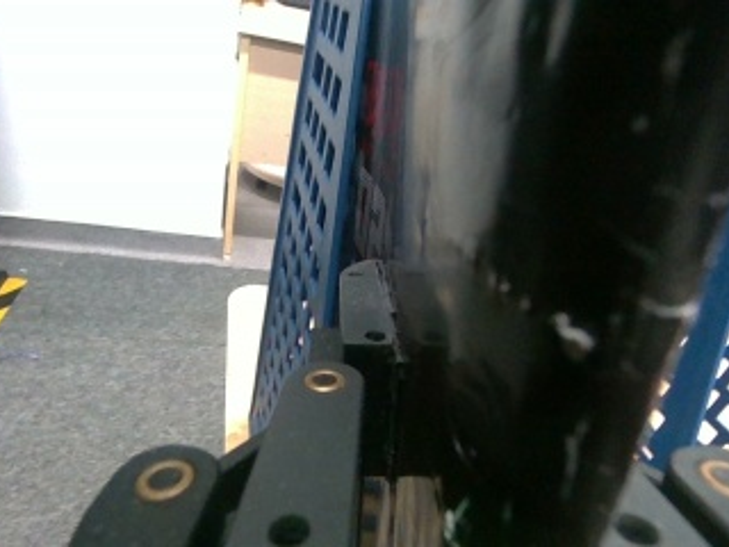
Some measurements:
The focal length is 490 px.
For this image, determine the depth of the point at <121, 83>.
124.8 cm
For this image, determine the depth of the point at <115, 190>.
139.9 cm
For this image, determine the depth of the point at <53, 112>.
125.4 cm
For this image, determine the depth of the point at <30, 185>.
134.3 cm
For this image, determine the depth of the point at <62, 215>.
140.7 cm
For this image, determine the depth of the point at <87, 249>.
144.9 cm
